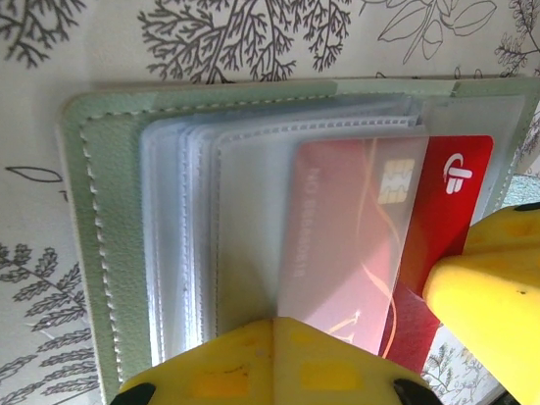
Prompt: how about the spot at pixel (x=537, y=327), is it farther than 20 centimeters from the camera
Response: no

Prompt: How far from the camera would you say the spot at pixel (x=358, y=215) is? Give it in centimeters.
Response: 9

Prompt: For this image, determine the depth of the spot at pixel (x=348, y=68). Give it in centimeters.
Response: 9

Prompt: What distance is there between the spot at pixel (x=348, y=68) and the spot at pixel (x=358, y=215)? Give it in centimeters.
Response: 3

